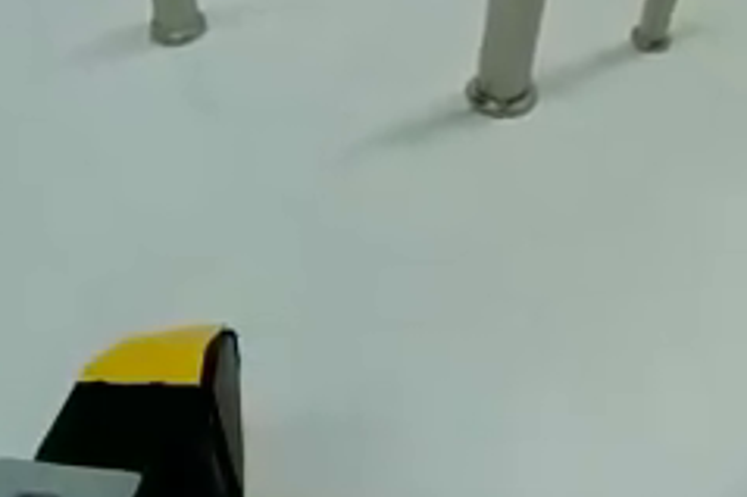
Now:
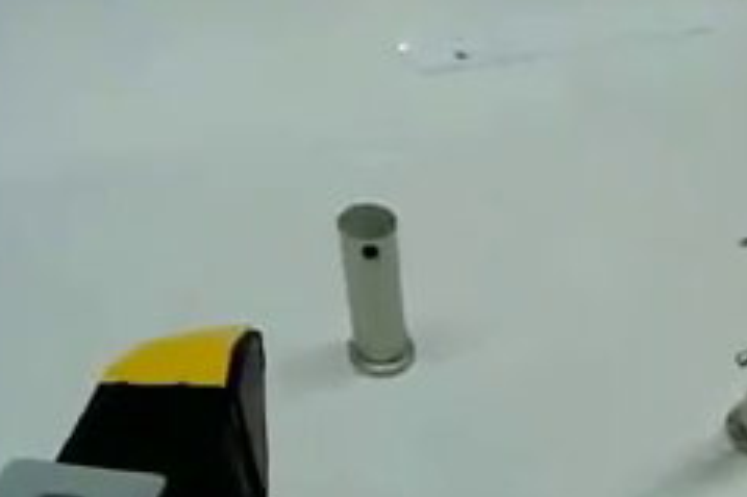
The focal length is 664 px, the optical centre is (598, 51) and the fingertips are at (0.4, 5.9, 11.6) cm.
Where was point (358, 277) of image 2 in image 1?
out of view
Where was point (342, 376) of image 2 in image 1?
[139, 48]
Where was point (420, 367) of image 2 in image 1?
[209, 39]
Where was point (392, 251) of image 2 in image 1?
out of view
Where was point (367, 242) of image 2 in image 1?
out of view
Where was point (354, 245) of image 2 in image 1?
out of view
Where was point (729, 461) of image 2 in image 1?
[463, 118]
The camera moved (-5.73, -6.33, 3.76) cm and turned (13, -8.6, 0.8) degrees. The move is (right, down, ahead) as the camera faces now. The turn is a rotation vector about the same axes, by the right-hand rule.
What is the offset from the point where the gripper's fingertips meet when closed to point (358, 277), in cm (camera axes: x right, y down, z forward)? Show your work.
Match in image 1: out of view, so can't triangulate
Estimated depth ≈ 19.7 cm
Right of the camera ≈ -7.8 cm
Down from the camera ≈ 7.3 cm
From the fingertips = (right, down, depth) - fingertips = (-7.8, 7.3, 19.7) - (0.4, 5.9, 11.6) = (-8.2, 1.4, 8.1) cm
Would the fingertips close on that exact spot? no
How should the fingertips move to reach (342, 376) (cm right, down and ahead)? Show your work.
Match in image 1: (139, 48)
Lens distortion: too large to triangulate
Estimated depth ≈ 20.7 cm
Right of the camera ≈ -9.3 cm
Down from the camera ≈ 11.8 cm
From the fingertips = (right, down, depth) - fingertips = (-9.3, 11.8, 20.7) - (0.4, 5.9, 11.6) = (-9.7, 5.9, 9.1) cm
Would the fingertips close on that exact spot? no
